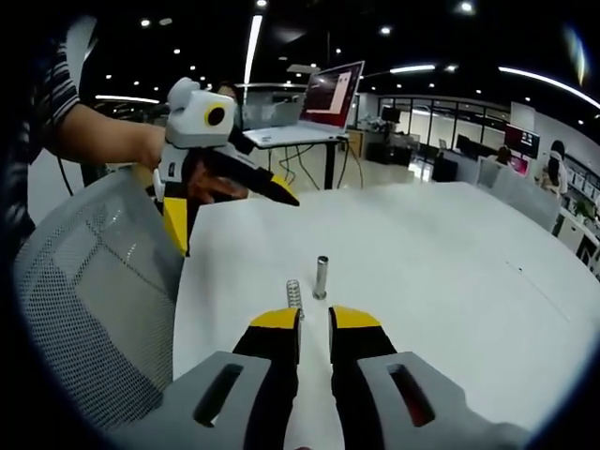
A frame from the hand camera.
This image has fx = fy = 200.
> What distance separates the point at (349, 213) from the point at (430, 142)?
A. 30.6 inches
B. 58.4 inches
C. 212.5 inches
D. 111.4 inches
C
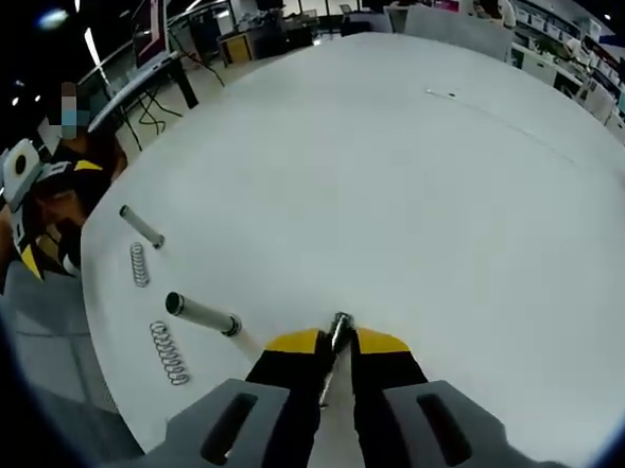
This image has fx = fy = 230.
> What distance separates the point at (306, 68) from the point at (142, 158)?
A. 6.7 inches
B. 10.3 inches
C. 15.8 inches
C
